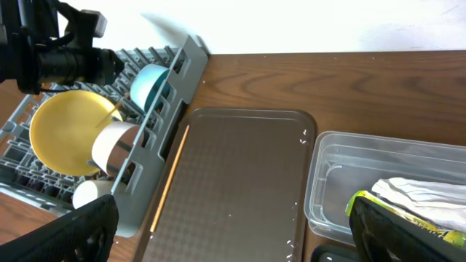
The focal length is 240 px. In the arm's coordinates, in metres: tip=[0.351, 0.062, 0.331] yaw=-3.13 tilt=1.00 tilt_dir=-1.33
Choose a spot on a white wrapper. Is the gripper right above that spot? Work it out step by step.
White wrapper: at (421, 191)
Where the gripper would land: (303, 255)
Gap right in the picture ≈ 0.177 m
Gap up in the picture ≈ 0.079 m
Picture right, in the arm's axes = (cos(yaw), sin(yaw)) = (cos(-3.13), sin(-3.13)) = (-1.000, -0.012)
Picture up, in the arm's axes = (-sin(yaw), cos(yaw)) = (0.012, -1.000)
Move = gap right × picture right + gap up × picture up = 0.177 × (-1.000, -0.012) + 0.079 × (0.012, -1.000) = (-0.176, -0.081) m
Target = tip + move = (0.351, 0.062) + (-0.176, -0.081) = (0.175, -0.019) m
Length of the move = √((-0.176)² + (-0.081)²) = 0.194 m
Lined up (within 0.02 m)? 0.194 ≥ 0.02, so no
